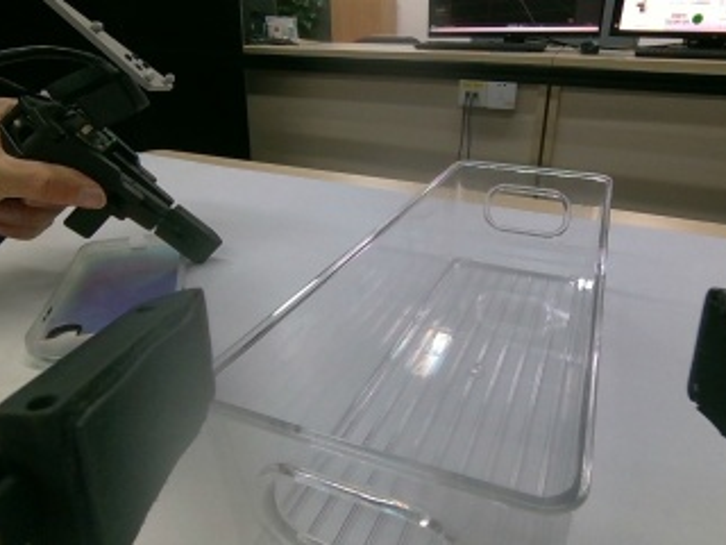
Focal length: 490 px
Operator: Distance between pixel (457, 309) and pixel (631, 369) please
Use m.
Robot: My estimate is 0.102 m.
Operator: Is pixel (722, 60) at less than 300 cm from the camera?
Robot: Yes
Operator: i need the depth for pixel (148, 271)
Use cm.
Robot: The camera is 35.7 cm from pixel (148, 271).
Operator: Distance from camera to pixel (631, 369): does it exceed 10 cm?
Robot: Yes
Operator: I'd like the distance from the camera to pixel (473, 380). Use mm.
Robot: The depth is 241 mm.
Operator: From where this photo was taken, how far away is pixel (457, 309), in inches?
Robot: I'd estimate 11.7 in.
